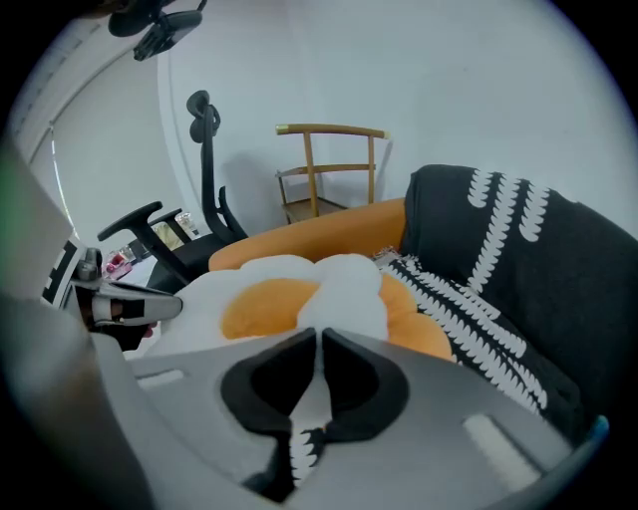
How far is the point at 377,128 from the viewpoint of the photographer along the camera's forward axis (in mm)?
489

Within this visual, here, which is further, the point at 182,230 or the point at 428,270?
the point at 182,230

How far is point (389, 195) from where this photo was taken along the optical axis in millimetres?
587

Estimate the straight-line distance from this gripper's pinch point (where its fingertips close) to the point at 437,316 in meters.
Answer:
0.297

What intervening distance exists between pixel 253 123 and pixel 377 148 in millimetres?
844

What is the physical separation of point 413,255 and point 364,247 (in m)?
0.171

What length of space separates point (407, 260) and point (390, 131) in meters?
0.482

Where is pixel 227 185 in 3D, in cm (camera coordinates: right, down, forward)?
(-64.6, -49.5, 91.4)

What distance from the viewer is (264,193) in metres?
1.022

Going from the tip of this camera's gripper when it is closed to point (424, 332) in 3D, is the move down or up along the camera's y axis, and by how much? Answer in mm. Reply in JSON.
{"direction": "down", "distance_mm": 60}

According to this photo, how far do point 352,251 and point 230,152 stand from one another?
3.488 feet

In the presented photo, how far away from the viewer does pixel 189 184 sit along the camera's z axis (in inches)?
31.75

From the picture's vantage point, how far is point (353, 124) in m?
0.588

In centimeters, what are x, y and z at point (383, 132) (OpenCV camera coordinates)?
(22.5, -43.4, 42.3)

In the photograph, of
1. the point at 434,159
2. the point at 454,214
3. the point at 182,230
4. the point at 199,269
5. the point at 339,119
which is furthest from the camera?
the point at 182,230

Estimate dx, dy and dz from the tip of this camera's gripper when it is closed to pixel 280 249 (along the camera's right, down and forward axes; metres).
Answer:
(-0.080, -0.067, 0.225)

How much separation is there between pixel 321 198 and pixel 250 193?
51.4 cm

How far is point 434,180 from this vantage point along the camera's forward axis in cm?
32.7

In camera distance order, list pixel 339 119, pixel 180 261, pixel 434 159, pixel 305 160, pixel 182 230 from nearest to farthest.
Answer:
pixel 434 159 → pixel 180 261 → pixel 339 119 → pixel 182 230 → pixel 305 160

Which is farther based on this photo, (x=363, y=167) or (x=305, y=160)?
(x=305, y=160)

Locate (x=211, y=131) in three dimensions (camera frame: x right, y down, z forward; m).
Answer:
(-0.379, -0.437, 0.374)

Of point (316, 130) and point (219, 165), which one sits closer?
point (316, 130)

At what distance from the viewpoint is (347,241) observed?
377 mm

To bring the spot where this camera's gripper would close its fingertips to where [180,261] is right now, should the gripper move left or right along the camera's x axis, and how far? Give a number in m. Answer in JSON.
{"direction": "left", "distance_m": 0.474}

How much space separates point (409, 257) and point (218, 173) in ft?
3.974

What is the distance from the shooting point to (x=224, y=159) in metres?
0.831

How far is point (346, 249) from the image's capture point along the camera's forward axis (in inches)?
15.19
